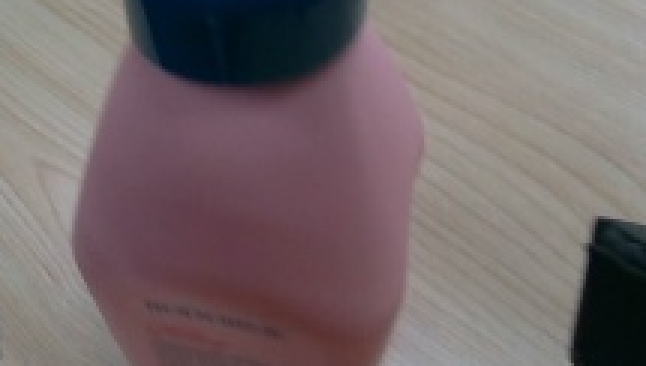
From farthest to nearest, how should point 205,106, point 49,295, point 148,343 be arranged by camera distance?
1. point 49,295
2. point 148,343
3. point 205,106

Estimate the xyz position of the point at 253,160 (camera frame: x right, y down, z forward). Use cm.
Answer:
(-1.1, -0.3, 10.2)

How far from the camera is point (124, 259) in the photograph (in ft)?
0.387

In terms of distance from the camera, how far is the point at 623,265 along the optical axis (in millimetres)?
88

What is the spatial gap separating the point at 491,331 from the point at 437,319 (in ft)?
0.050

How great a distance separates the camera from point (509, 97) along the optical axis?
0.253 metres

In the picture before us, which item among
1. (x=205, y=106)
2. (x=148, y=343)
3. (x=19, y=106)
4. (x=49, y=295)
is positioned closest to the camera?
(x=205, y=106)

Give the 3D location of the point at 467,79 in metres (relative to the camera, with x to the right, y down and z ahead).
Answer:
(0.053, -0.039, 0.258)

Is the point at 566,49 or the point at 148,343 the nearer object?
the point at 148,343

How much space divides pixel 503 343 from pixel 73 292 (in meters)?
0.129

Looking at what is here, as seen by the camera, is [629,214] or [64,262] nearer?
[64,262]

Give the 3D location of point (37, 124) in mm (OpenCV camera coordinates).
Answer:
(-108, -23, 236)

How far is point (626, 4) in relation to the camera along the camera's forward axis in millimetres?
288

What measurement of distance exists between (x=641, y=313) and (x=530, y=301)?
120 millimetres

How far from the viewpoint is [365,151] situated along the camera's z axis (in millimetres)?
111

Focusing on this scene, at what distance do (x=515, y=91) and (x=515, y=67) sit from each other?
1.3cm

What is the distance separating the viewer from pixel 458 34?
27.4 cm

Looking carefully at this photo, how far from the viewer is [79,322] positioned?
0.620 feet

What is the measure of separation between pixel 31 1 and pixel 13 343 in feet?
0.551

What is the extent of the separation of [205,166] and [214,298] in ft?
0.103

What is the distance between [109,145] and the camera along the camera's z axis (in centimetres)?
10.7

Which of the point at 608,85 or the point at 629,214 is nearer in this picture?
the point at 629,214

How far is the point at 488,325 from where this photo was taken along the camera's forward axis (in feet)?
0.645
